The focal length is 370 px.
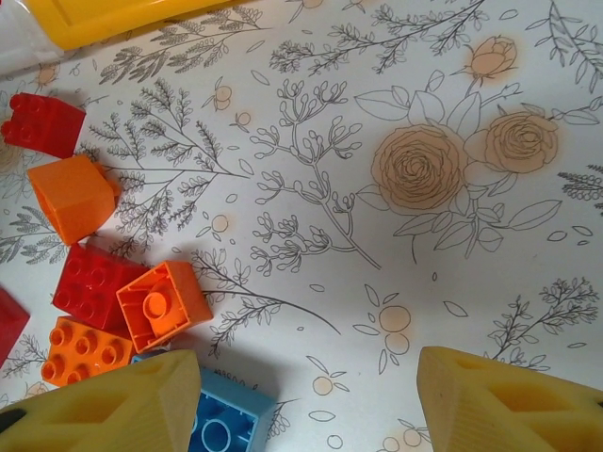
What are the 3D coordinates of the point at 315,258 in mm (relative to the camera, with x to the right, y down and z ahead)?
(5, 15, 167)

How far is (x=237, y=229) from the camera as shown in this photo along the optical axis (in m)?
0.180

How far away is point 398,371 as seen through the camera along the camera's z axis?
150 millimetres

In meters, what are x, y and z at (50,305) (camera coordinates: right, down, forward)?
(-0.145, 0.046, 0.208)

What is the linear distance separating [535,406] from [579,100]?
130mm

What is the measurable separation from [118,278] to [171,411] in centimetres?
11.5

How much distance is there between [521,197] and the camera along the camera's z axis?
0.145m

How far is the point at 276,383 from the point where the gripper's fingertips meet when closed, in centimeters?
8.0

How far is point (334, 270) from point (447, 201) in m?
0.056

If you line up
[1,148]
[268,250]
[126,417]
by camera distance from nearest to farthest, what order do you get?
[126,417], [268,250], [1,148]

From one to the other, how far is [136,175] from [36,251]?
81 mm

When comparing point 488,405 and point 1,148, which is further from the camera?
point 1,148

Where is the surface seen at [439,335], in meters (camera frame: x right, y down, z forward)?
(0.054, 0.044, 0.147)

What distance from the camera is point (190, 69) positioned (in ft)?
0.666

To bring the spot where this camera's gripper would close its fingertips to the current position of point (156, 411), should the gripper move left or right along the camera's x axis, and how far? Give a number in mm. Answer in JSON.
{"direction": "left", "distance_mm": 29}

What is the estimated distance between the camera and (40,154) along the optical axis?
0.228 m

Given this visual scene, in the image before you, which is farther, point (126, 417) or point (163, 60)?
point (163, 60)

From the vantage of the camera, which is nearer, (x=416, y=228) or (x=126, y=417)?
(x=126, y=417)

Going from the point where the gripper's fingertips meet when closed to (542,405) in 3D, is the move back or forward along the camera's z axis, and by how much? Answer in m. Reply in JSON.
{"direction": "back", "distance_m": 0.025}

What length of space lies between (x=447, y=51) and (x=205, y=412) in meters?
0.189

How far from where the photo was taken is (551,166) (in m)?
0.144

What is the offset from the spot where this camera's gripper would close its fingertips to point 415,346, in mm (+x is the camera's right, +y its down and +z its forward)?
(44, 13, 56)

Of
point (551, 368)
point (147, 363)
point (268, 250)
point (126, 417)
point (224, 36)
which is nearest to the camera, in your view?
point (126, 417)

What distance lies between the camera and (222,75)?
19.6 centimetres

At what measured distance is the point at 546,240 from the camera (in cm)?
14.1

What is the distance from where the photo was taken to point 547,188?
14.3 centimetres

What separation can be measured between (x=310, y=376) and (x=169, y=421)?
3.67 inches
